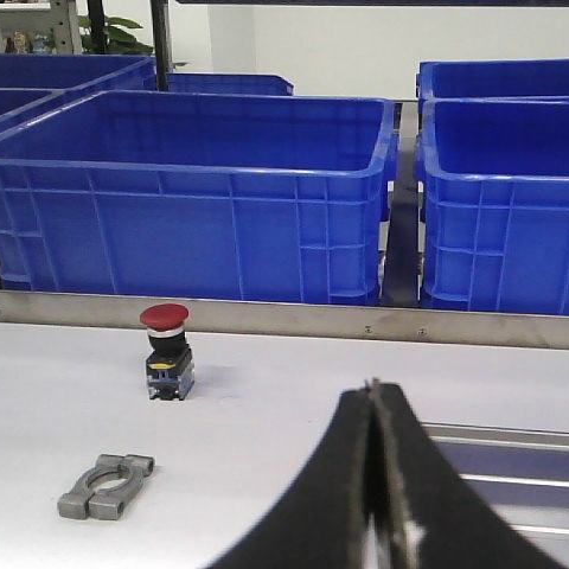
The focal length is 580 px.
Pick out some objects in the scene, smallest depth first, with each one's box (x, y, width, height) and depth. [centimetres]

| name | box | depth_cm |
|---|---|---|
| gray metal wrench part | [57, 454, 97, 66] | 36.9 |
| small bottle with red cap | [140, 303, 54, 98] | 48.5 |

